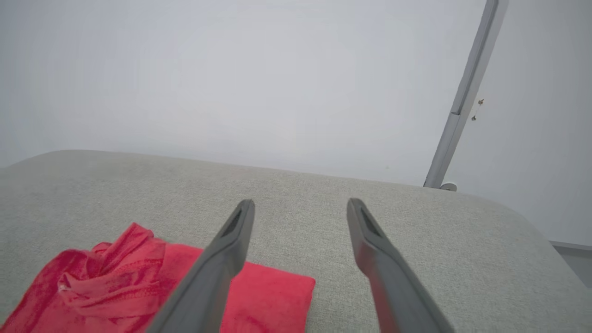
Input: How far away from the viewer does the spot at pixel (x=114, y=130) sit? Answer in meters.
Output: around 0.677m
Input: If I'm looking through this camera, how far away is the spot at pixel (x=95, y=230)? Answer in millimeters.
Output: around 293mm
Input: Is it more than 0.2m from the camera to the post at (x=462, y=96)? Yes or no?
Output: yes
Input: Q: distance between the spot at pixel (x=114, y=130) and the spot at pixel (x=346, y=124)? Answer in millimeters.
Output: around 685mm
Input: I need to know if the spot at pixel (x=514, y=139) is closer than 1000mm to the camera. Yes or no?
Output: yes
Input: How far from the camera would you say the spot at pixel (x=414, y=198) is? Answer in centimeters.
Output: around 37.4cm
